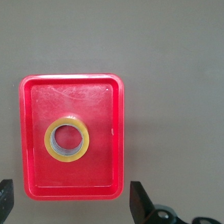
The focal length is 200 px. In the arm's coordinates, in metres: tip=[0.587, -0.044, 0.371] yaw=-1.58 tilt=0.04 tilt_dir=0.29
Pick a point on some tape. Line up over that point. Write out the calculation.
Tape: at (67, 158)
Where the gripper would land: (82, 128)
Offset right in the image ~ -0.039 m
Offset up in the image ~ -0.075 m
Image right, in the arm's axes = (cos(yaw), sin(yaw)) = (cos(-1.58), sin(-1.58)) = (-0.009, -1.000)
Image up, in the arm's axes = (-sin(yaw), cos(yaw)) = (1.000, -0.009)
Move = offset right * image right + offset up * image up = -0.039 * (-0.009, -1.000) + (-0.075) * (1.000, -0.009) = (-0.075, 0.040) m
Target = tip + move = (0.587, -0.044) + (-0.075, 0.040) = (0.512, -0.004) m
Distance to move = sqrt((-0.075)**2 + 0.040**2) = 0.085 m
Lined up to begin with (within 0.02 m)? 0.085 >= 0.02, so no
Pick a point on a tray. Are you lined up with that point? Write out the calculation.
Tray: at (100, 169)
Where the gripper would land: (82, 128)
Offset right in the image ~ 0.047 m
Offset up in the image ~ -0.123 m
Image right, in the arm's axes = (cos(yaw), sin(yaw)) = (cos(-1.58), sin(-1.58)) = (-0.009, -1.000)
Image up, in the arm's axes = (-sin(yaw), cos(yaw)) = (1.000, -0.009)
Move = offset right * image right + offset up * image up = 0.047 * (-0.009, -1.000) + (-0.123) * (1.000, -0.009) = (-0.123, -0.046) m
Target = tip + move = (0.587, -0.044) + (-0.123, -0.046) = (0.464, -0.090) m
Distance to move = sqrt((-0.123)**2 + (-0.046)**2) = 0.131 m
Lined up (within 0.02 m)? 0.131 >= 0.02, so no
